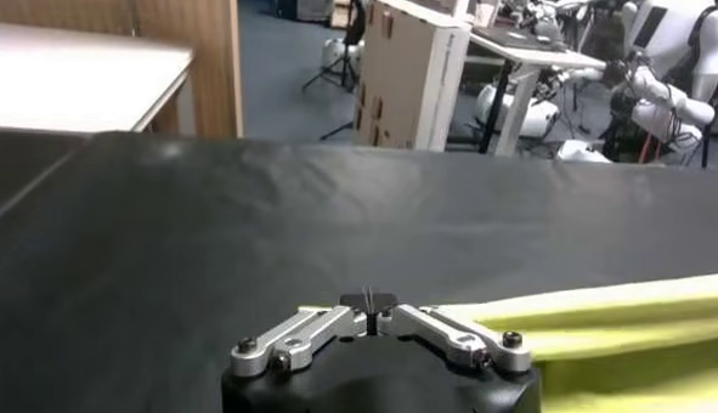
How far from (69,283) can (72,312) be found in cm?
3.3

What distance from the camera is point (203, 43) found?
971mm

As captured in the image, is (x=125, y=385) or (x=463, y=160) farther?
(x=463, y=160)

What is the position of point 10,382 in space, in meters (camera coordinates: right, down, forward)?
(-0.217, 0.109, 0.242)

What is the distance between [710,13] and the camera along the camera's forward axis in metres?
1.569

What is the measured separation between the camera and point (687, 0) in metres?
1.648

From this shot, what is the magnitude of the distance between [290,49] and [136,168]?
423.1 cm

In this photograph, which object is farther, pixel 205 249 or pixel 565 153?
pixel 565 153

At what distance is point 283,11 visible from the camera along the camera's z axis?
5.878 m

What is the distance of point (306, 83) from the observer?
3334mm

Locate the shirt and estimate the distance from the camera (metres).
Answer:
(618, 324), 0.268 metres

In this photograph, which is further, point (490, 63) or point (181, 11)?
point (490, 63)

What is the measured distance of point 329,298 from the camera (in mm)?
335

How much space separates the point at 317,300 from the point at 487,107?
2.868 m

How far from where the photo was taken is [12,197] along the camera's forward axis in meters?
0.390

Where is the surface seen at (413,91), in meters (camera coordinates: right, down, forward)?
(0.170, -0.359, 1.250)

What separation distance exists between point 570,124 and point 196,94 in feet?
10.247

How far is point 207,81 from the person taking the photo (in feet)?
3.346
